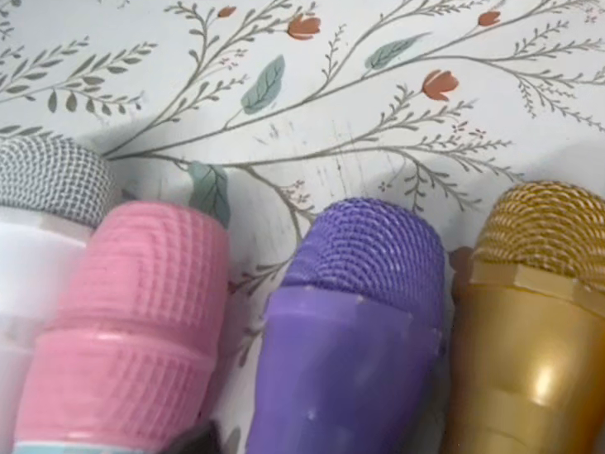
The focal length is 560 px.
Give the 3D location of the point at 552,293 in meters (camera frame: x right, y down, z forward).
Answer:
(0.063, 0.017, 0.134)

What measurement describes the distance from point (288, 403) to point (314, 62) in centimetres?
14.9

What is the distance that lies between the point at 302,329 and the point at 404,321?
0.03 metres

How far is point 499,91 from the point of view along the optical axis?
21.4 centimetres

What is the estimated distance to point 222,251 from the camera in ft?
0.64

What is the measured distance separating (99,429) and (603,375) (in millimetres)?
126

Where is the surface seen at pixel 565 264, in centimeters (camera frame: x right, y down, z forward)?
(6.9, 1.0, 13.7)

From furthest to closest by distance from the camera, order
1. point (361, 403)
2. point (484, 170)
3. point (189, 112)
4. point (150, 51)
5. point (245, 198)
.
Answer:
point (150, 51), point (189, 112), point (245, 198), point (484, 170), point (361, 403)

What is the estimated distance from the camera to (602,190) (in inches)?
7.16

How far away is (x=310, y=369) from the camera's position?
14.9 cm

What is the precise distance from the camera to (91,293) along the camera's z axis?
0.18 m

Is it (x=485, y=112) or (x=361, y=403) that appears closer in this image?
(x=361, y=403)

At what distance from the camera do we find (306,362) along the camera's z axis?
0.15 metres

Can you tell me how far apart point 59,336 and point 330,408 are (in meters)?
0.08

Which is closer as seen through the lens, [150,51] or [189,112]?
[189,112]

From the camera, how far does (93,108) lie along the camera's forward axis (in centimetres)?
27.5

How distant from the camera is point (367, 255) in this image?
155 millimetres

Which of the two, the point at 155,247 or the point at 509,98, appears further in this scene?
the point at 509,98

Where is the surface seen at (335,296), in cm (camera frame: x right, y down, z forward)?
(1.0, 1.6, 15.0)

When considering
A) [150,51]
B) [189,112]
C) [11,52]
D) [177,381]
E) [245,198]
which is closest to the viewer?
[177,381]

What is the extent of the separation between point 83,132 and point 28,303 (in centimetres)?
9.7

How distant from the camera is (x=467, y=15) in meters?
0.24

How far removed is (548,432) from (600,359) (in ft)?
0.07
